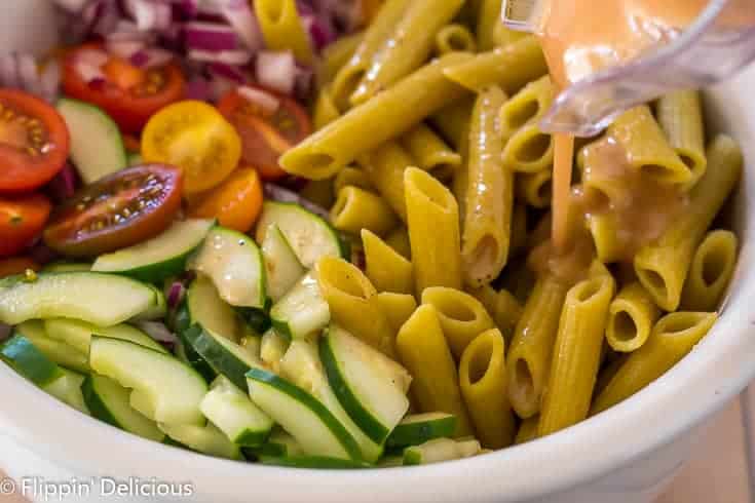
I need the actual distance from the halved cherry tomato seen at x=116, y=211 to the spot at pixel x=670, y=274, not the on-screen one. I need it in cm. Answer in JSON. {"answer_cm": 12.1}
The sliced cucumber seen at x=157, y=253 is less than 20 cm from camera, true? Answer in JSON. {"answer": false}
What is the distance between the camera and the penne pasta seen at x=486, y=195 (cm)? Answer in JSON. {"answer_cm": 34.0}
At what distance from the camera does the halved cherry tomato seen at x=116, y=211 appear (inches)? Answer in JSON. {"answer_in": 13.7}
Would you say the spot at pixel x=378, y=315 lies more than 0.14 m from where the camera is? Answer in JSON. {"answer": true}
